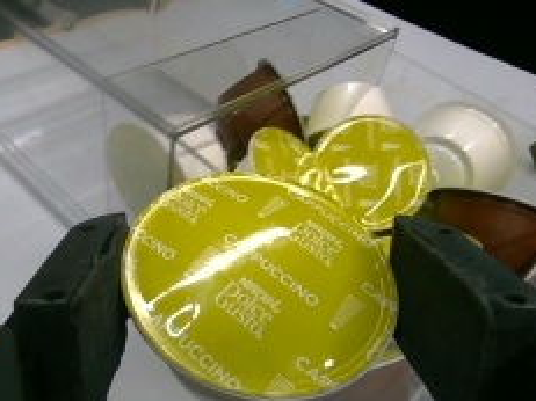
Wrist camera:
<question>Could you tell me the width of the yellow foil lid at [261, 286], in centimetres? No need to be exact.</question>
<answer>5 centimetres</answer>
